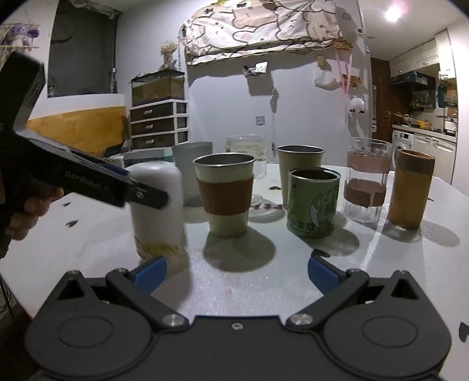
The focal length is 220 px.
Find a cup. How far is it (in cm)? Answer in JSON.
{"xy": [225, 178], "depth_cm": 25.8}
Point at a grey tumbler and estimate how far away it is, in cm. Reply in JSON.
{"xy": [184, 152], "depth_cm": 36.0}
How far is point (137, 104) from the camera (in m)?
1.19
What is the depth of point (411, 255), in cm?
22.0
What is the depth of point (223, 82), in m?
1.19
